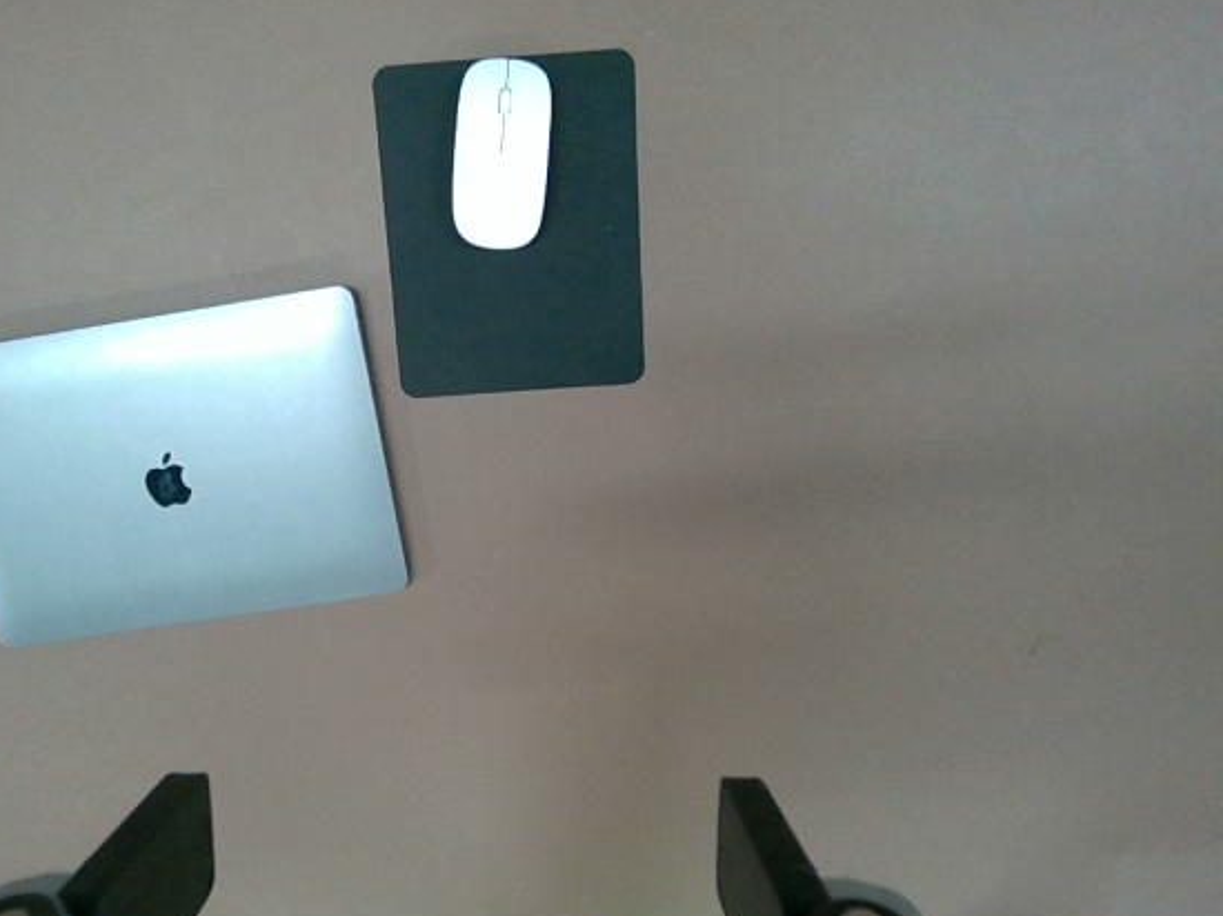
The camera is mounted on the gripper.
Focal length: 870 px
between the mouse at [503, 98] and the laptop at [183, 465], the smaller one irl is the mouse.
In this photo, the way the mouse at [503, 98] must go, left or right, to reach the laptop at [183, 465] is left.
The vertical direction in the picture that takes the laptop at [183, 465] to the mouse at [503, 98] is up.
